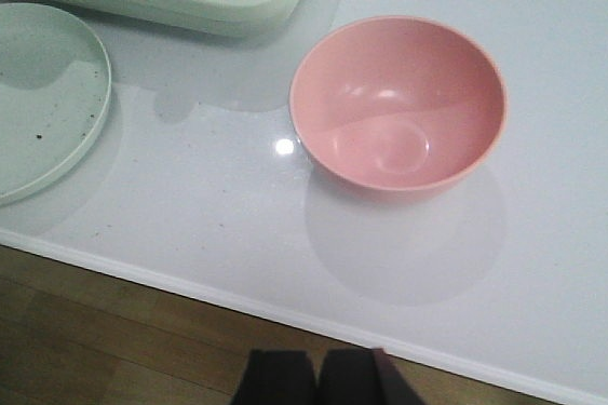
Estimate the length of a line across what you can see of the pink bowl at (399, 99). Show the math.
Actual size ≈ 13.3 cm
Edges: (289, 101), (504, 106)
Size in pixels = sqrt((504 - 289)^2 + (106 - 101)^2) = 215 px
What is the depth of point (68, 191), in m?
0.379
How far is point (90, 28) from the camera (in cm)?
40.9
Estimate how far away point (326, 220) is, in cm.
36.5
